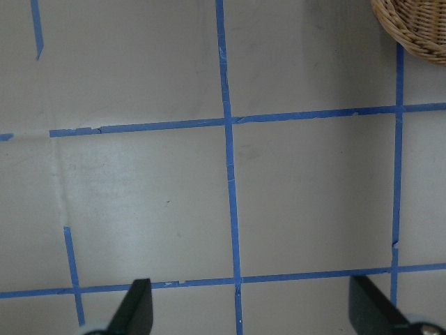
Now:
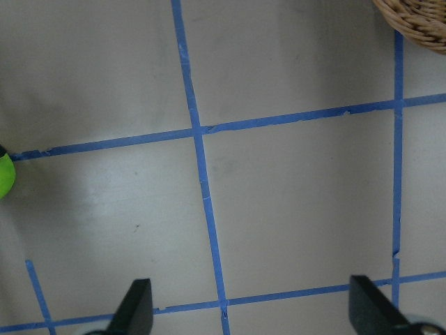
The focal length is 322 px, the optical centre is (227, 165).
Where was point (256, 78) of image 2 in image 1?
[281, 79]
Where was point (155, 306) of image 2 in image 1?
[175, 280]
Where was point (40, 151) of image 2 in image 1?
[92, 128]
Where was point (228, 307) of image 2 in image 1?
[242, 285]
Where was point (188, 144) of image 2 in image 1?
[220, 131]
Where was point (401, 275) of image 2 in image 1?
[399, 264]
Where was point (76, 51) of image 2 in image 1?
[134, 47]
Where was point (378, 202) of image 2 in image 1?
[380, 194]
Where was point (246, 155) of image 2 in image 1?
[268, 144]
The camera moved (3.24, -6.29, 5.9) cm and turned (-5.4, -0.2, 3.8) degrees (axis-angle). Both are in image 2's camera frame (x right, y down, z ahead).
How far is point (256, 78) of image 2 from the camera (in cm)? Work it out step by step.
In image 1: (281, 79)
Lens distortion: small
Corrected for the turn = (281, 79) rotated by (5.4, 0.2, -3.8) degrees = (277, 42)
Parallax in y = 42 - 78 = -36 px
Pixels from centre = 42 - 165 = -123 px
Depth = (focal length × move down - pixels from centre × move ahead) / parallax = (322 × (-6.29) - (-123) × 5.9) / (-36) = (-2025.38 - (-725.7)) / (-36) = -1299.68 / (-36) = 36.1 cm
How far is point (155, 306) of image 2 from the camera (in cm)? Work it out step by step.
In image 1: (175, 280)
Lens distortion: small
Corrected for the turn = (175, 280) rotated by (5.4, 0.2, -3.8) degrees = (184, 250)
Parallax in y = 250 - 306 = -56 px
Pixels from centre = 250 - 165 = 85 px
Depth = (focal length × move down - pixels from centre × move ahead) / parallax = (322 × (-6.29) - 85 × 5.9) / (-56) = (-2025.38 - 501.5) / (-56) = -2526.88 / (-56) = 45.1 cm
